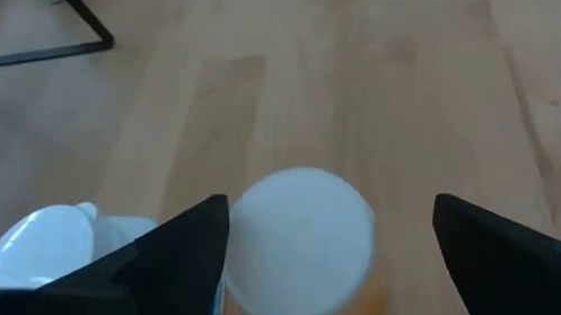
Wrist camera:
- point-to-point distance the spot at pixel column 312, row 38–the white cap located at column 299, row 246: 174 mm
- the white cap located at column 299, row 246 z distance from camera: 101 mm
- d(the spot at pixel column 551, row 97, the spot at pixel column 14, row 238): 226 mm
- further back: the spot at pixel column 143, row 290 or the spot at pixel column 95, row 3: the spot at pixel column 95, row 3
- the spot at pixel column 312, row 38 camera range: 240 mm
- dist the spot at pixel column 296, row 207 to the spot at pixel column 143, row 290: 54 mm
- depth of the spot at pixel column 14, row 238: 110 mm
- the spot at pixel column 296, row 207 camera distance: 108 mm
